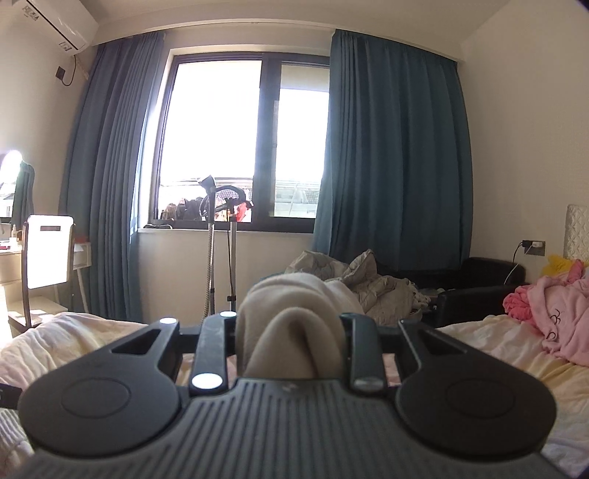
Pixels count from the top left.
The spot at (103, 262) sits 1.55m from the camera.
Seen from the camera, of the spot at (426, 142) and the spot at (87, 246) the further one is the spot at (426, 142).
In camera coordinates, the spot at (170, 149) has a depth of 1.86m.
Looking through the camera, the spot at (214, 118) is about 1.86m away.
